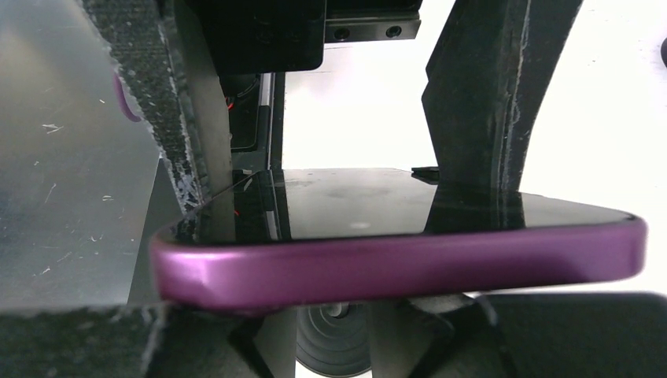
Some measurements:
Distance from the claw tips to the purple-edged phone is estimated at 8.8 centimeters.
